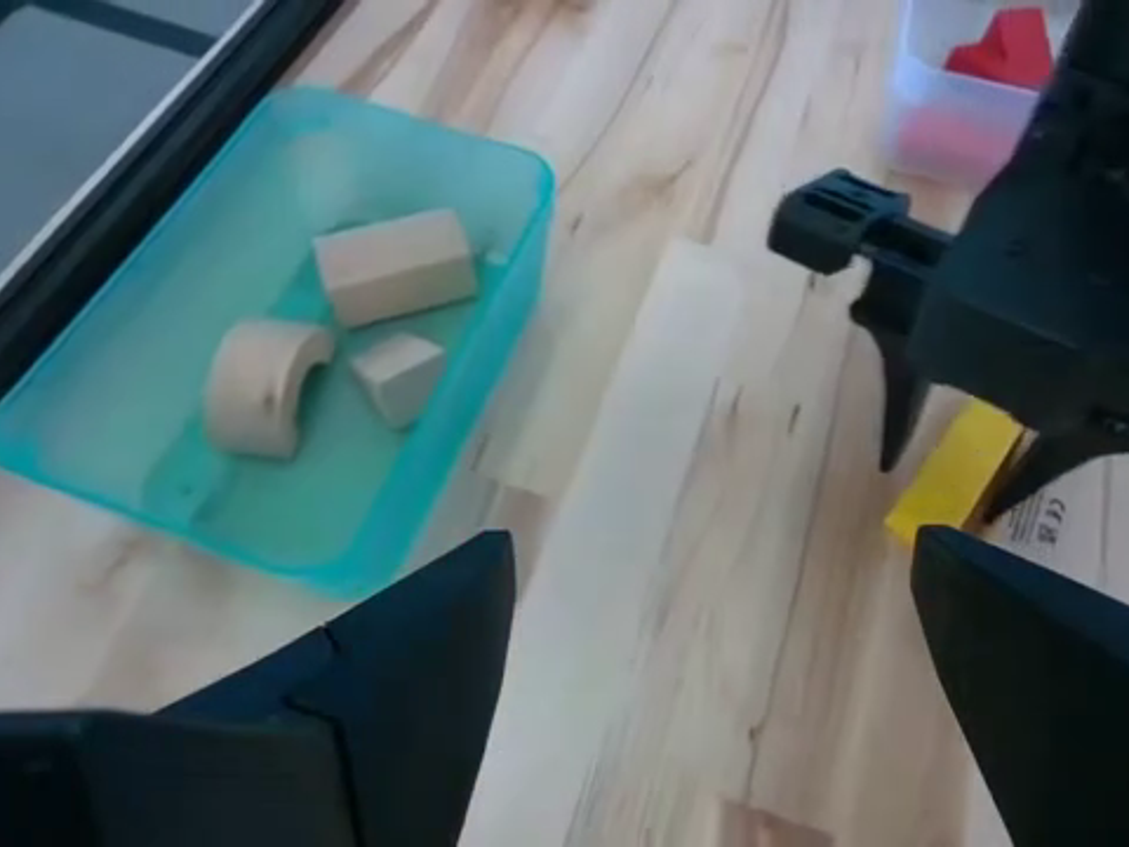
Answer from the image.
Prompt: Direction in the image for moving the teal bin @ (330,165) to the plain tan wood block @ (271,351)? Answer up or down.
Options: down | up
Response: down

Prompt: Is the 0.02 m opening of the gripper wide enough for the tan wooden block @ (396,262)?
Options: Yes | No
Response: No

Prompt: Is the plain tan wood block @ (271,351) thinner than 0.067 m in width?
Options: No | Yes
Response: Yes

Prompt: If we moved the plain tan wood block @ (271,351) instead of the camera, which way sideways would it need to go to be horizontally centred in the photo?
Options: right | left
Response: right

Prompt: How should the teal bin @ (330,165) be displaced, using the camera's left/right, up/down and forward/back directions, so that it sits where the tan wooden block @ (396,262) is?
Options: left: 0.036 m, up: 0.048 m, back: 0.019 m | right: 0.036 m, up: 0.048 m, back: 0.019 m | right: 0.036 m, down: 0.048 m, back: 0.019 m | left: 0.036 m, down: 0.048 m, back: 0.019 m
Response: right: 0.036 m, down: 0.048 m, back: 0.019 m

